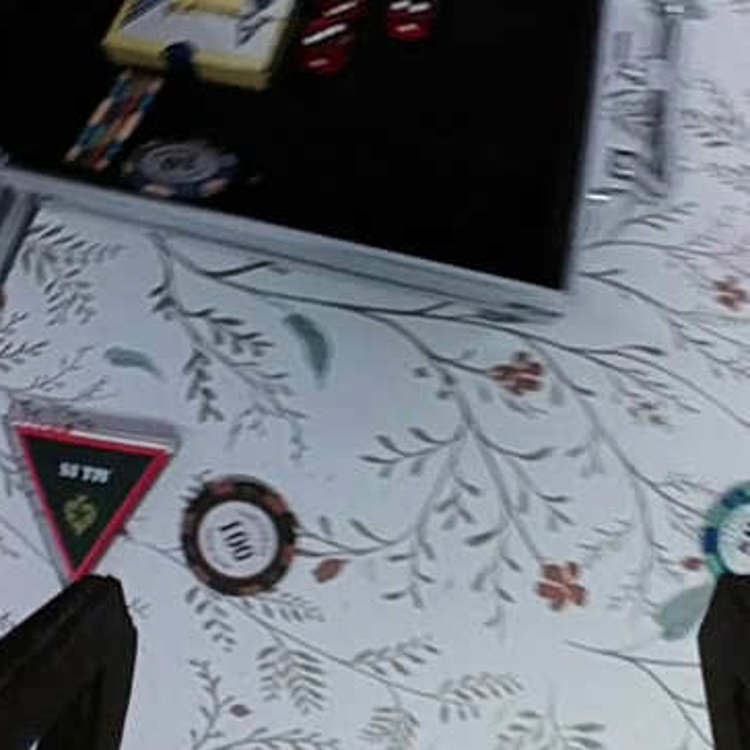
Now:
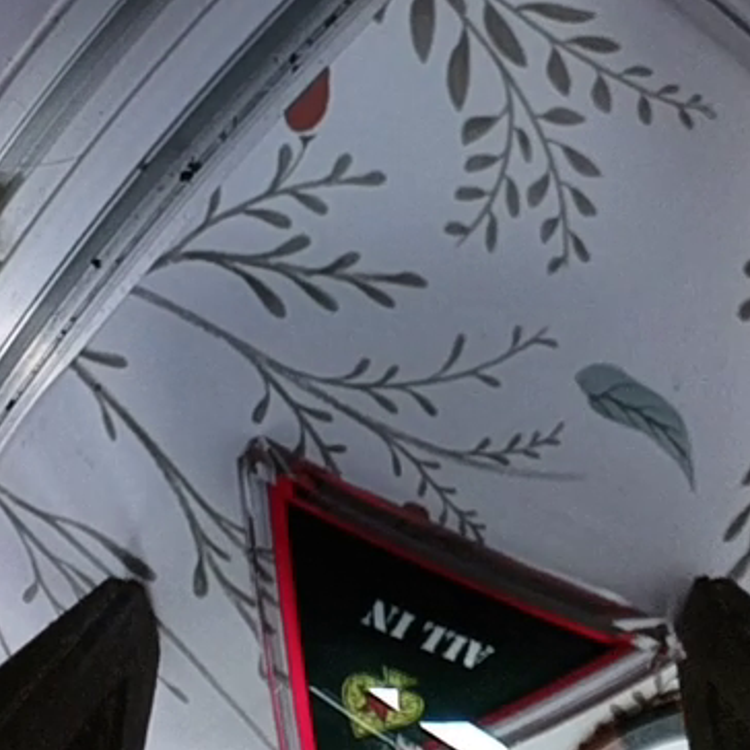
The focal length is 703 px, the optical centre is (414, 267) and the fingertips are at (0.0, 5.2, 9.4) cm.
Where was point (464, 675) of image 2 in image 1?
[104, 487]
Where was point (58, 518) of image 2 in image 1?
out of view
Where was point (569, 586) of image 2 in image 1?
[131, 434]
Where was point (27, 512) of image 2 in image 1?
out of view
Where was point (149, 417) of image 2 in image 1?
out of view
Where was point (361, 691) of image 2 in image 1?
[71, 510]
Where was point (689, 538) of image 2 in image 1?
[172, 404]
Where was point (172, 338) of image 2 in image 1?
out of view
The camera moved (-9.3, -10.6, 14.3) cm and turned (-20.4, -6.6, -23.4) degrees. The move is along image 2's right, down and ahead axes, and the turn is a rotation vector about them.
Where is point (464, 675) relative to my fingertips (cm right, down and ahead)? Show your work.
In image 1: (104, 487)
Lens distortion: significant, but it mostly cancels in the depth
Corrected for the turn = (104, 487) rotated by (20.4, 6.6, 23.4) degrees = (191, 117)
Parallax in y = 117 - 675 = -558 px
Pixels from centre = 117 - 267 = -150 px
Depth = (focal length * move down - pixels from centre * move ahead) / parallax = (703 * (-10.6) - (-150) * 14.3) / (-558) = (-7451.8 - (-2145)) / (-558) = -5306.8 / (-558) = 9.5 cm
Right of the camera ≈ 0.8 cm
Down from the camera ≈ 6.2 cm
From the fingertips = (right, down, depth) - fingertips = (0.8, 6.2, 9.5) - (0.0, 5.2, 9.4) = (0.8, 1.0, 0.1) cm
Between the fingers? maybe
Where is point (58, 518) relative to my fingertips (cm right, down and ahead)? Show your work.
In image 1: out of view, so can't triangulate
Estimated depth ≈ 9.4 cm
Right of the camera ≈ -5.5 cm
Down from the camera ≈ 3.8 cm
From the fingertips = (right, down, depth) - fingertips = (-5.5, 3.8, 9.4) - (0.0, 5.2, 9.4) = (-5.5, -1.4, 0.0) cm
Between the fingers? no
